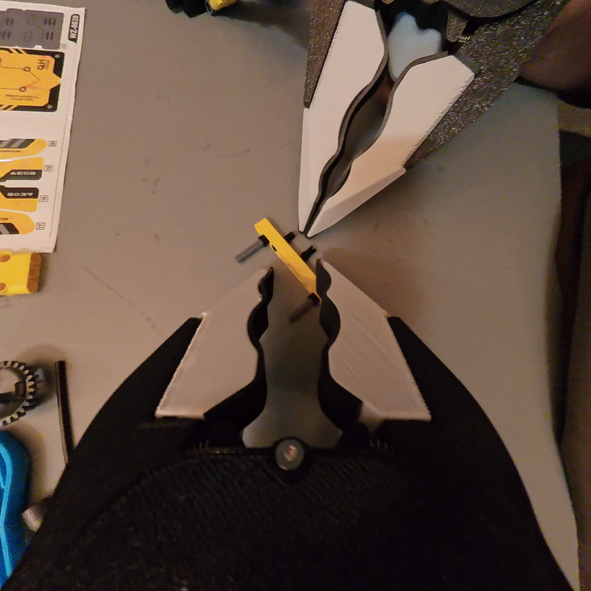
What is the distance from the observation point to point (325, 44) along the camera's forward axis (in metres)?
0.114

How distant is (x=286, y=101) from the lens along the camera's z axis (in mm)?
189

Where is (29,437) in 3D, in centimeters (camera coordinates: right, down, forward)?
(-13.2, 7.0, 12.5)

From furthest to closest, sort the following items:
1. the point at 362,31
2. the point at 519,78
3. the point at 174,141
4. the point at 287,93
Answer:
1. the point at 519,78
2. the point at 287,93
3. the point at 174,141
4. the point at 362,31

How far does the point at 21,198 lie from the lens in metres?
0.149

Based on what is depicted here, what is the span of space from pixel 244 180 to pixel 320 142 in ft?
0.203

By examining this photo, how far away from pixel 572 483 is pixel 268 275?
0.691 ft

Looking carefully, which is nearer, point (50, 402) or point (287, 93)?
point (50, 402)

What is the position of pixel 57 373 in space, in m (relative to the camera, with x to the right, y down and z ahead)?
(-0.122, 0.040, 0.130)

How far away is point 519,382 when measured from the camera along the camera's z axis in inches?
6.40

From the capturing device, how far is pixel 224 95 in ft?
0.601

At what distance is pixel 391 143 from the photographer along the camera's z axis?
12.3 centimetres

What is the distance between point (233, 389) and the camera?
0.069 metres

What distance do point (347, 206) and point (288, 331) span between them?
8.0 centimetres

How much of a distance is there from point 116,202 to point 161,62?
0.115 meters

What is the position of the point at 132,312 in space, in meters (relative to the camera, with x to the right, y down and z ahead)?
(-0.093, 0.009, 0.144)

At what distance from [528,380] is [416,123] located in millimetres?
170

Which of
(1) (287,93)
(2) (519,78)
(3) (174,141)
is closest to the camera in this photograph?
(3) (174,141)

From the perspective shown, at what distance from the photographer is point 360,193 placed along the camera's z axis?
0.451 feet

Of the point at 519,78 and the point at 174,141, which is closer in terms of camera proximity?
the point at 174,141

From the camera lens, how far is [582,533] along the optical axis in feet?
0.473

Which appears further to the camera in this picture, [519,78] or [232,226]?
[519,78]

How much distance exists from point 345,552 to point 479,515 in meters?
0.025
